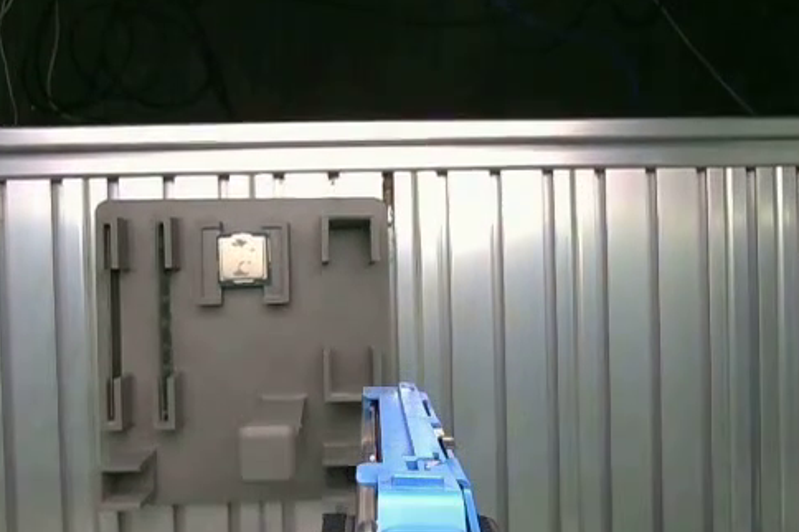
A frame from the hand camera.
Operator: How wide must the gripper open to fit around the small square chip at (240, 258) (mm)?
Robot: Approx. 33 mm
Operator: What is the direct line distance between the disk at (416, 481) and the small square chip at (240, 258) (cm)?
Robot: Approx. 33.8 cm
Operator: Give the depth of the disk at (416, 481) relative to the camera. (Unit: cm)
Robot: Approx. 13.9 cm
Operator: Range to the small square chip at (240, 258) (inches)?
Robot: Approx. 17.9 in
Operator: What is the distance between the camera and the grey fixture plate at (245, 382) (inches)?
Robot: Approx. 18.5 in
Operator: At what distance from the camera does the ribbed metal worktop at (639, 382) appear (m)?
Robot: Approx. 0.493 m
